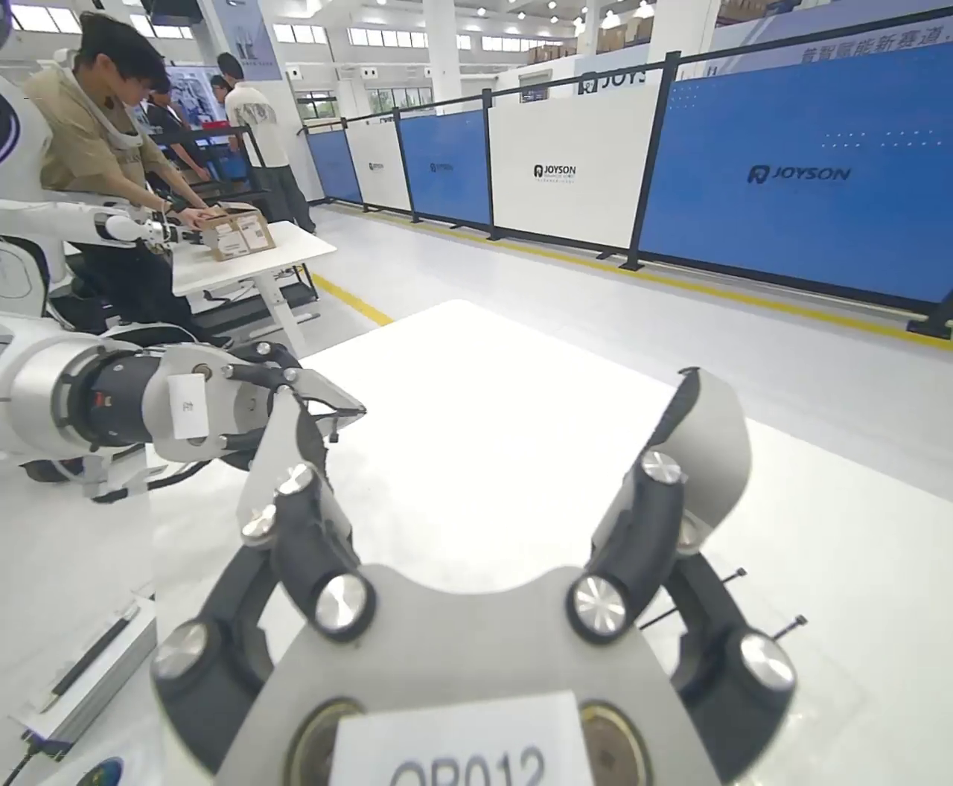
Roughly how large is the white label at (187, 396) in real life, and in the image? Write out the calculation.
Real size ≈ 4.1 cm
Endpoints: (185, 373), (191, 438)
Size in the image = sqrt((191 - 185)^2 + (438 - 373)^2) = 65 px
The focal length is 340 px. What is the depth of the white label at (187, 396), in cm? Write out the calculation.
Depth = focal length * real size / size in the image = 340 * 4.1 / 65 = 21.4 cm
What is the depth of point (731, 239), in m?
1.874
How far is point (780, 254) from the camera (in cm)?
175.5
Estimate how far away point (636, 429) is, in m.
0.408
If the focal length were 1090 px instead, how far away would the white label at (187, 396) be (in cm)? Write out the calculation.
Depth = focal length * real size / size in the image = 1090 * 4.1 / 65 = 68.8 cm
